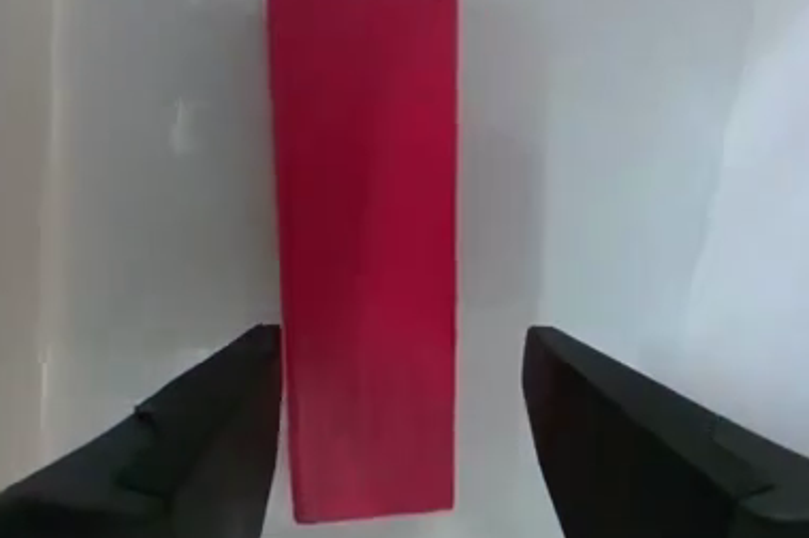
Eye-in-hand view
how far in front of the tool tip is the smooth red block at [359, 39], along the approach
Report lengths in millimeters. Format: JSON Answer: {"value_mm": 11}
